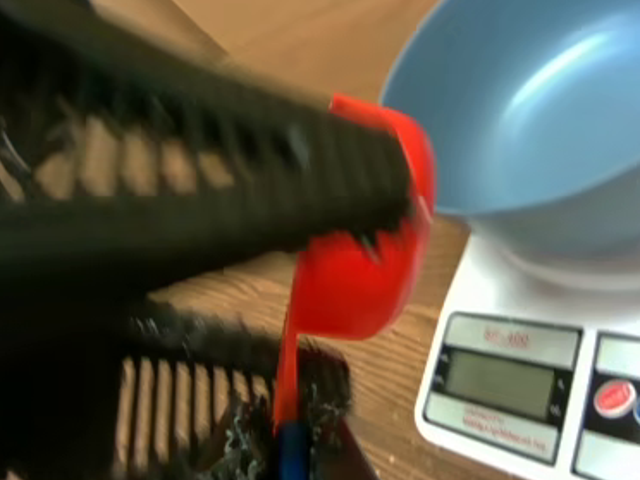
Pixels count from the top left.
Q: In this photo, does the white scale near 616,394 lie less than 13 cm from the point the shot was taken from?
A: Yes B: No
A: B: No
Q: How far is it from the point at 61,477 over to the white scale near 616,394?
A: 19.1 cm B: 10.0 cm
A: A: 19.1 cm
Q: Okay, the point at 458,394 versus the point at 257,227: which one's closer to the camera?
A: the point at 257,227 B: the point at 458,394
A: A: the point at 257,227
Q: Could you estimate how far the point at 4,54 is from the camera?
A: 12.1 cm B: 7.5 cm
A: B: 7.5 cm
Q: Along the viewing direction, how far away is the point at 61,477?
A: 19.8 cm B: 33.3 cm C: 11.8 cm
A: C: 11.8 cm
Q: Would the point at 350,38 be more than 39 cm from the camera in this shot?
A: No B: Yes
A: B: Yes
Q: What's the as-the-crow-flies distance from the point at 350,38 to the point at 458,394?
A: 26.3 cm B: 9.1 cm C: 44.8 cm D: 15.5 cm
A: C: 44.8 cm
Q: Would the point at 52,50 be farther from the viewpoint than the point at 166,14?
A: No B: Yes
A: A: No
